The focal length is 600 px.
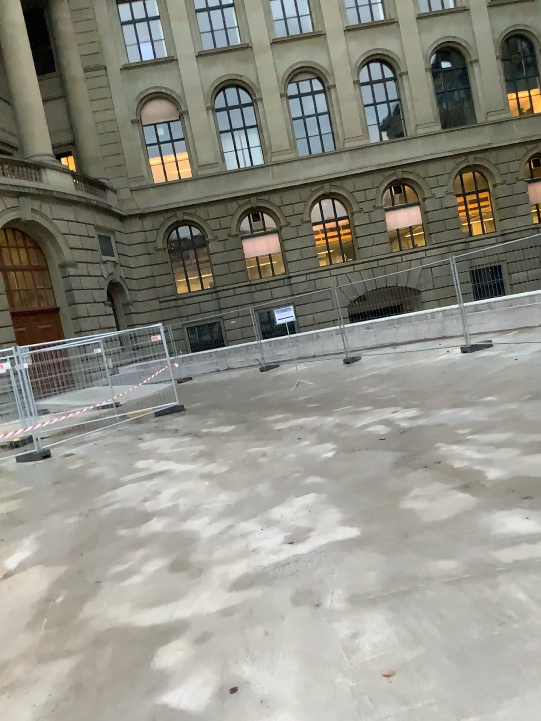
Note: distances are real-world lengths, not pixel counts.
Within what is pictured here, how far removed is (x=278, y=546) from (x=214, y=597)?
689 mm

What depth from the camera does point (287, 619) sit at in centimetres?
285

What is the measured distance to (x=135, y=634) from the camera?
3.05 metres

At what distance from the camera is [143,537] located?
4.57 metres

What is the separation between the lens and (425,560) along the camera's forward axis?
3.20m

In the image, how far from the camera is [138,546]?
4402 millimetres

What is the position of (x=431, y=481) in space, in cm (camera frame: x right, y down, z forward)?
(123, 98, 455)

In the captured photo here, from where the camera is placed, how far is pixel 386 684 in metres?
2.21

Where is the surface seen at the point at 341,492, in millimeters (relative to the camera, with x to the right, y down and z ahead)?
(570, 1114, 4750)

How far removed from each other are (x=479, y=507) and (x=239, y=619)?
175 cm

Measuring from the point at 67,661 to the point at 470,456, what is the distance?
342 centimetres

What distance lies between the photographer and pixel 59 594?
12.5 feet

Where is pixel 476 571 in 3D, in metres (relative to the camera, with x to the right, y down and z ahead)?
(1.02, 1.08, 2.95)

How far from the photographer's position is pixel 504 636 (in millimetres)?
2381

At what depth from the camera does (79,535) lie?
497 centimetres
